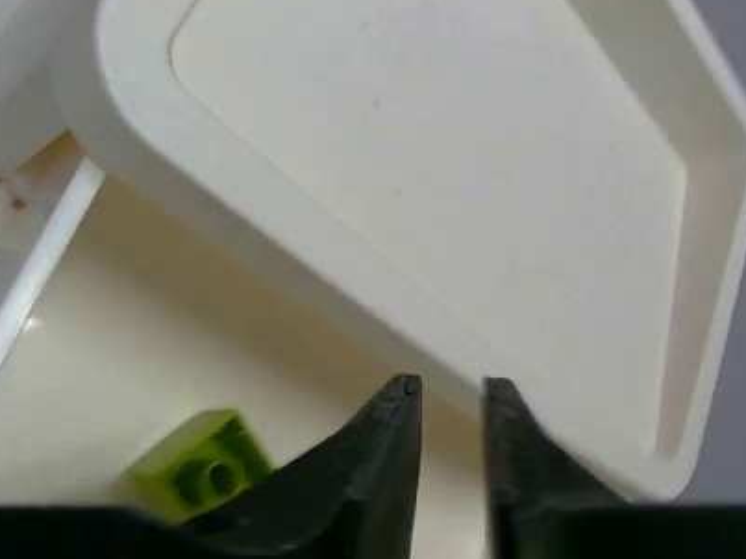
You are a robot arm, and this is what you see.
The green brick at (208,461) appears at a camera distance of 21.6cm.
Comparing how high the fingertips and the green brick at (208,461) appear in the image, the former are higher.
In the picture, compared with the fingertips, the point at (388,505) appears lower.
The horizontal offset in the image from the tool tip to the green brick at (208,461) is 7.5cm left.
